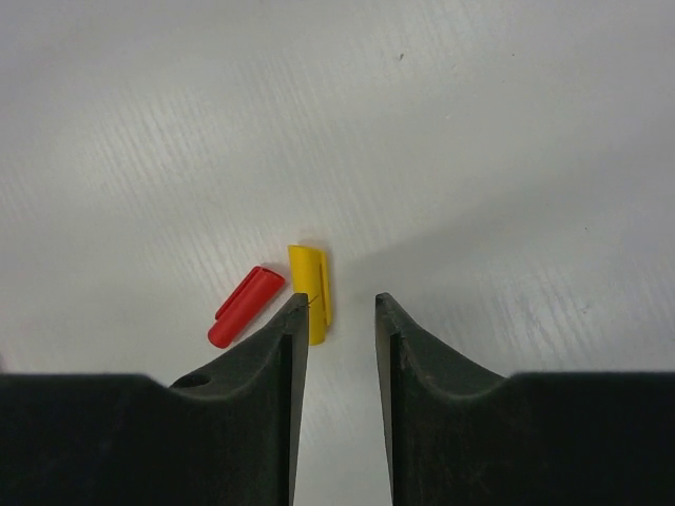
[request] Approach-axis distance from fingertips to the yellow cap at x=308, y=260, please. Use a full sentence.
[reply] Depth-wise, along the approach, the yellow cap at x=308, y=260 lies in front of the fingers by 2.1 centimeters.
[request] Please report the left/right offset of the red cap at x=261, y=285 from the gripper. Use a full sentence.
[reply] The TCP must translate sideways to align with the red cap at x=261, y=285, by 3.3 centimeters left.
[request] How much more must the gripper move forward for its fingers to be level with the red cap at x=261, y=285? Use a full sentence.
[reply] The approach-axis offset between the TCP and the red cap at x=261, y=285 is 1.6 centimeters.
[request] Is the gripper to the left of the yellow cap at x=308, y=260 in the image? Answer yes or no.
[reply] no
